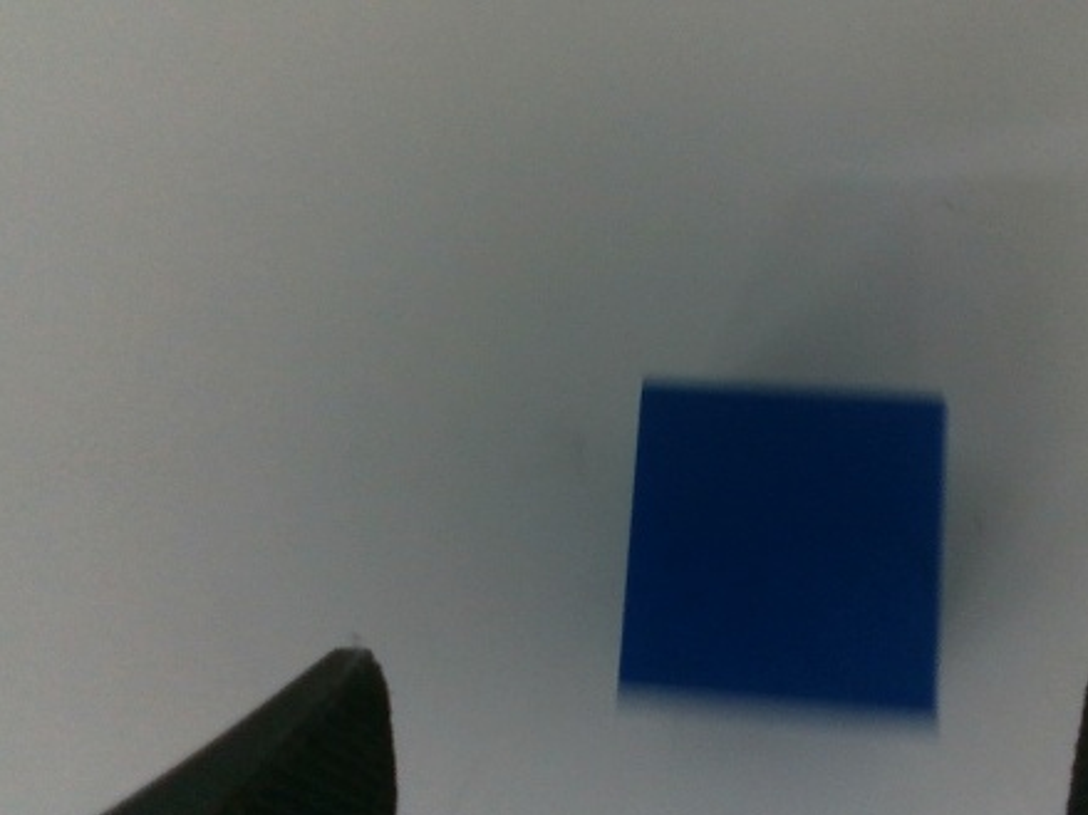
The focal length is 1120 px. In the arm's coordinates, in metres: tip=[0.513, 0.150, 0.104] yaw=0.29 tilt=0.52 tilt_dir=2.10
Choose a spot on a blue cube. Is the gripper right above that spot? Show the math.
Blue cube: pixel (781, 578)
Where the gripper would land: (764, 697)
Gap right in the image ≈ 0.004 m
Gap up in the image ≈ 0.019 m
Image right, in the arm's axes = (cos(yaw), sin(yaw)) = (cos(0.29), sin(0.29)) = (0.958, 0.286)
Image up, in the arm's axes = (-sin(yaw), cos(yaw)) = (-0.286, 0.958)
Move = gap right × image right + gap up × image up = 0.004 × (0.958, 0.286) + 0.019 × (-0.286, 0.958) = (-0.002, 0.019) m
New position = tip + move = (0.513, 0.150) + (-0.002, 0.019) = (0.511, 0.169) m
Distance to move = √((-0.002)² + 0.019²) = 0.019 m
Lined up (within 0.02 m)? 0.019 < 0.02, so yes
